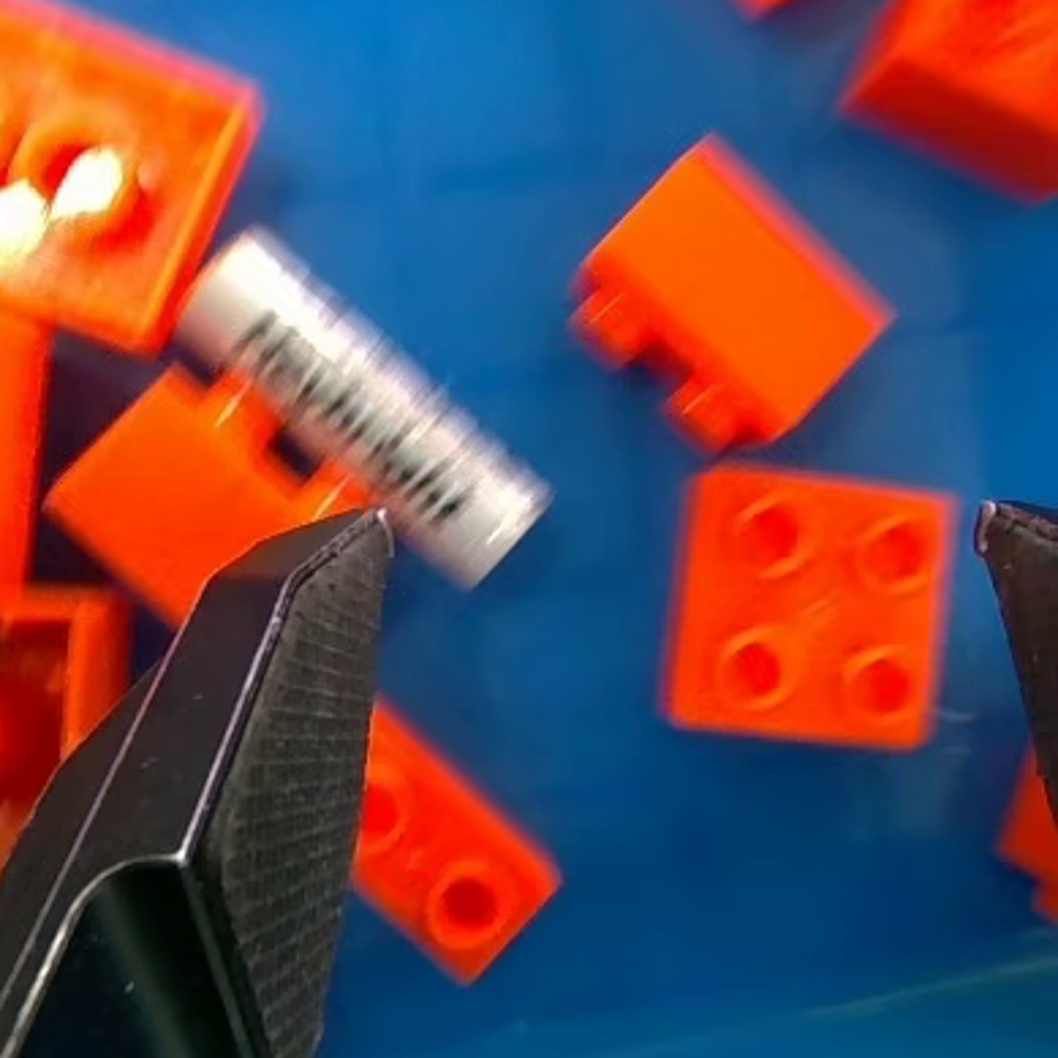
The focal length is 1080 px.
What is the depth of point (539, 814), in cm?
13.0
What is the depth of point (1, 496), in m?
0.103
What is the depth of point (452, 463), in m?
0.122
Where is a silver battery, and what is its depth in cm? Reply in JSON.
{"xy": [357, 403], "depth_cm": 12.1}
